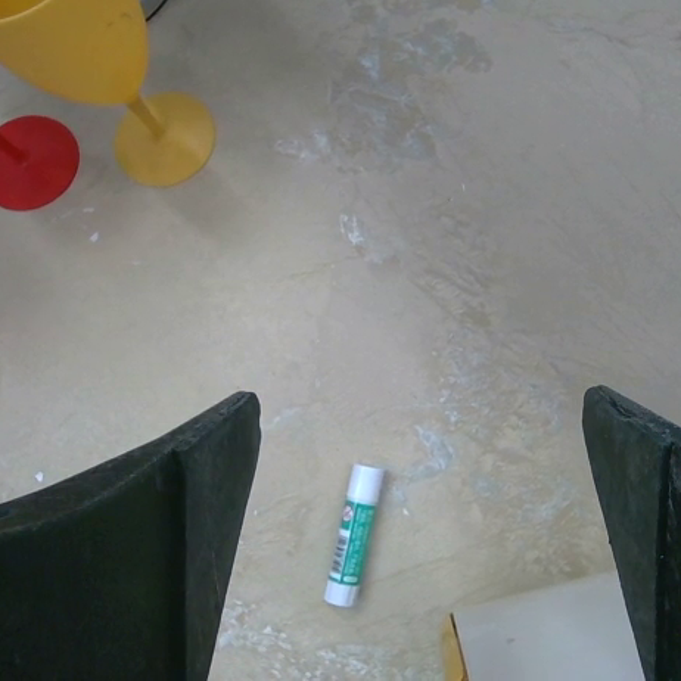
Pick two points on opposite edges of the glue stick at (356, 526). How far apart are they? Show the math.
Real span ~ 8.1 cm
Edge pixels: (339, 606), (369, 468)
Span in pixels = sqrt((369 - 339)**2 + (606 - 468)**2) = 141 px
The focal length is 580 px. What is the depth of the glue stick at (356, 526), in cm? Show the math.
Depth = focal length * real span / span in pixels = 580 * 8.1 / 141 = 33.3 cm
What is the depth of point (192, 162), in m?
0.41
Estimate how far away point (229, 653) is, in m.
0.35
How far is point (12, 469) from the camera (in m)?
0.37
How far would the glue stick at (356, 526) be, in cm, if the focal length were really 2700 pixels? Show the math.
Depth = focal length * real span / span in pixels = 2700 * 8.1 / 141 = 155.1 cm
